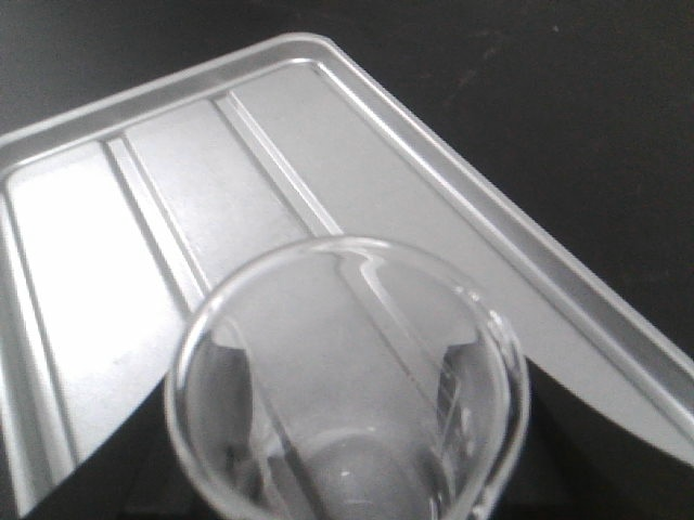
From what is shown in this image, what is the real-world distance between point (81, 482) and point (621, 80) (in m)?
0.24

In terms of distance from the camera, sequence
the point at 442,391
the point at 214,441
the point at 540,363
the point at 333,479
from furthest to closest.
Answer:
the point at 540,363 → the point at 333,479 → the point at 442,391 → the point at 214,441

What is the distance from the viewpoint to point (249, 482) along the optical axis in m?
0.10

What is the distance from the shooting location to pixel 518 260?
0.18m

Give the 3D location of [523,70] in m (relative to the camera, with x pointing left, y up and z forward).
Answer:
(-0.078, 0.076, 0.240)

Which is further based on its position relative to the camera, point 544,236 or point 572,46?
point 572,46

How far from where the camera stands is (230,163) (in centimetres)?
22.3

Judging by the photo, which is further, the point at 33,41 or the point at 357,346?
the point at 33,41

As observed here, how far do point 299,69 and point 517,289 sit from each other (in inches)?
5.59

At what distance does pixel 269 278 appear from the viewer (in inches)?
4.41

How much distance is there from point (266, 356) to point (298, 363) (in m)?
0.02

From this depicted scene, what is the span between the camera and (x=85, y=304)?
185 millimetres

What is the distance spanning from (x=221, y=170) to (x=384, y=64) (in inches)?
3.56

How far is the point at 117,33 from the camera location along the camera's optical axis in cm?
27.4

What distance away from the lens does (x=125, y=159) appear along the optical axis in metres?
0.22

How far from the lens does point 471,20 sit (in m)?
0.26

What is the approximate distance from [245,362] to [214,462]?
0.03 meters

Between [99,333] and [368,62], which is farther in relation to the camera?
[368,62]

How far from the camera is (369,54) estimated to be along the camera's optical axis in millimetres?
252

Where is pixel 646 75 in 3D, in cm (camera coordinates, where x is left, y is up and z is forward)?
(-12.9, 7.2, 23.3)

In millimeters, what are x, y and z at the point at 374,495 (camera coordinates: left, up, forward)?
(-7, -63, 133)

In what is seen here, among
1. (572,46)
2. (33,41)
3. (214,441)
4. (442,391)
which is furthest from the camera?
(33,41)

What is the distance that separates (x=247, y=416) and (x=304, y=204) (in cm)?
11.3
